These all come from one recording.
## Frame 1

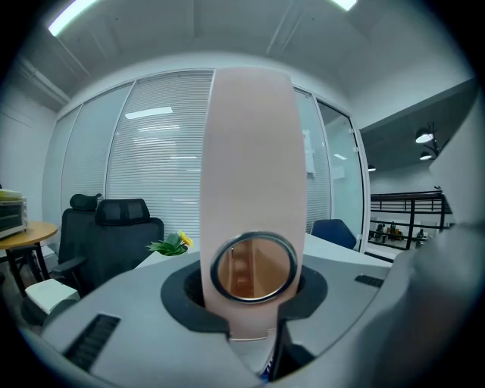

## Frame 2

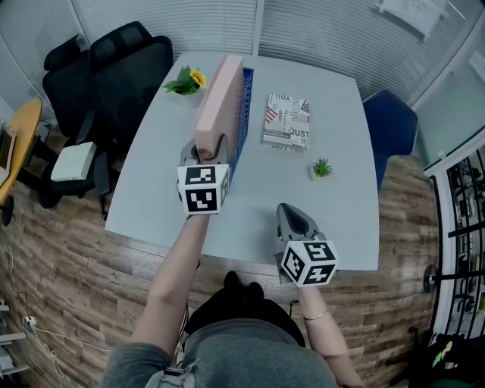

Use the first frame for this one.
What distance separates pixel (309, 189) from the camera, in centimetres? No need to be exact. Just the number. 99
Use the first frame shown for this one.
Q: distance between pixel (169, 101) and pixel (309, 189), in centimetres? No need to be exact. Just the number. 154
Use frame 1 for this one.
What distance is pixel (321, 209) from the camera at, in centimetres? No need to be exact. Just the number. 102
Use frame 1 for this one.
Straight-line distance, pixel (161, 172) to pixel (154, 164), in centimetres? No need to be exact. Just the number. 9
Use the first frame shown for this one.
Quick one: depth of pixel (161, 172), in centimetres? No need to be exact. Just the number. 75
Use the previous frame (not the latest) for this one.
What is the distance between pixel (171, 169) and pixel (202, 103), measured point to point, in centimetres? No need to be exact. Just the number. 64
